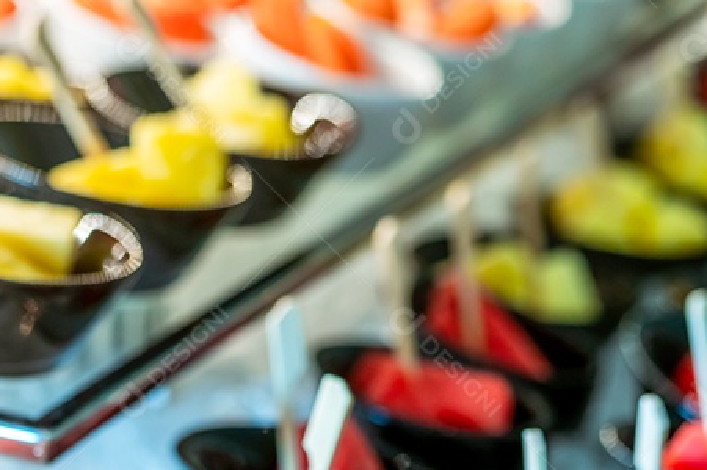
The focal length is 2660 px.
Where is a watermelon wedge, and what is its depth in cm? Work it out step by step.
Location: (435, 394)
Edge pixels: (348, 373), (513, 411)
Apparent size = sqrt((513 - 348)**2 + (411 - 373)**2) = 169 px
True size ~ 5.6 cm
Depth = focal length * true size / apparent size = 2660 * 5.6 / 169 = 88.1 cm
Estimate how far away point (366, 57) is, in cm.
102.0
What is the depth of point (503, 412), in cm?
88.6
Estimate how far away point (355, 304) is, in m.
1.065
